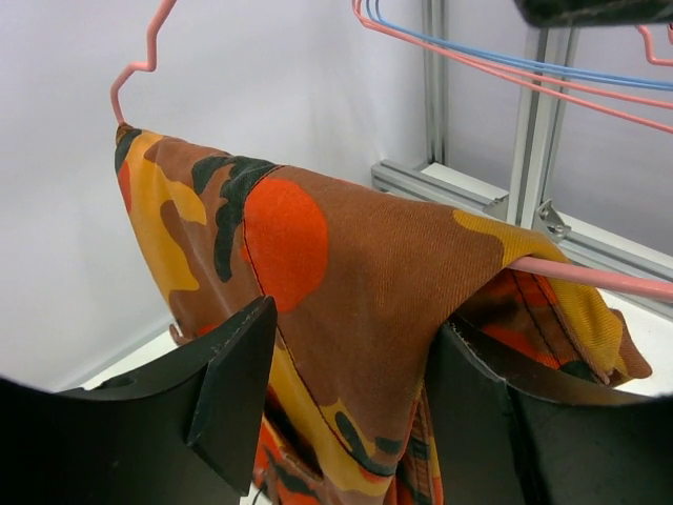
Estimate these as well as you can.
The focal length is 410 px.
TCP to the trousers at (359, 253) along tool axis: 0.8 centimeters
